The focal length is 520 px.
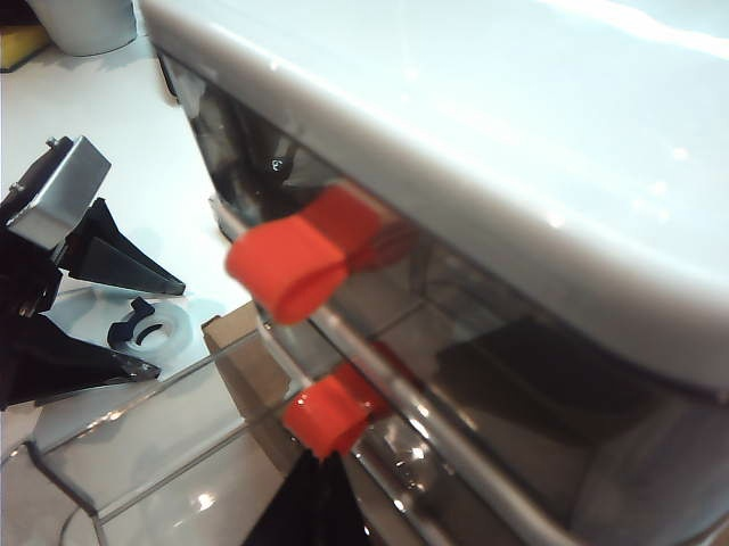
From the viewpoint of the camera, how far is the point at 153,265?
379 millimetres

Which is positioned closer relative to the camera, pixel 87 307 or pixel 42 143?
pixel 87 307

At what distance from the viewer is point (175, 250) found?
429mm

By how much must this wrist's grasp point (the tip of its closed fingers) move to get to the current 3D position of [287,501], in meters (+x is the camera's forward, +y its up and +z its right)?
(-0.012, 0.000, -0.004)

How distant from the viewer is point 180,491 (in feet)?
0.926

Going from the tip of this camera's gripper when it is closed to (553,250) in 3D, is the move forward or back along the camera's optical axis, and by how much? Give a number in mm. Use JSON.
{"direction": "back", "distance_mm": 49}

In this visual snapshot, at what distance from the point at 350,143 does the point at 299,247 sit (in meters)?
0.022

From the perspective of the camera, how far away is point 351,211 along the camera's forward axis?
78 millimetres

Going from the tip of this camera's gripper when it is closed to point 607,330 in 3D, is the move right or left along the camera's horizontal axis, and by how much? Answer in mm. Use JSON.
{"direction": "right", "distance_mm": 29}

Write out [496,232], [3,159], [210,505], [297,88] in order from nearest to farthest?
[496,232] < [297,88] < [210,505] < [3,159]

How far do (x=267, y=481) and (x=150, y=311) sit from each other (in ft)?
0.501

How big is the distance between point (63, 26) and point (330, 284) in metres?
0.855

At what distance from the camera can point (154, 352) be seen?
349mm

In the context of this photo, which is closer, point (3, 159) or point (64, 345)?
point (64, 345)

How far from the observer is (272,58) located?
76 millimetres

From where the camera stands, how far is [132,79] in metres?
0.689

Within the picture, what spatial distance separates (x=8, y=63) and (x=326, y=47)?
87.7cm

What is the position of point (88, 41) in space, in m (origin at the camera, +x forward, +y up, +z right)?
(0.752, 0.333, -0.409)

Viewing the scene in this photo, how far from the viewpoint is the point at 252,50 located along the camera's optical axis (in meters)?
0.079

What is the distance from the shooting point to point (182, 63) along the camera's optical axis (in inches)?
3.95

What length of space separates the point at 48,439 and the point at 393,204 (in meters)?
0.332

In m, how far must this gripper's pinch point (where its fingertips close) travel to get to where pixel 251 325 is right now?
0.156

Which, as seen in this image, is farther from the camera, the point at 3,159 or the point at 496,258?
the point at 3,159

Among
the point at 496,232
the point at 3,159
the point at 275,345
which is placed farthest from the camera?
the point at 3,159

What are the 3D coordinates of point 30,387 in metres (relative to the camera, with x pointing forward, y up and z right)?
(0.301, -0.067, -0.198)

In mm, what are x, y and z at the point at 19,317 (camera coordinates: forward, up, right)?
(290, -26, -196)
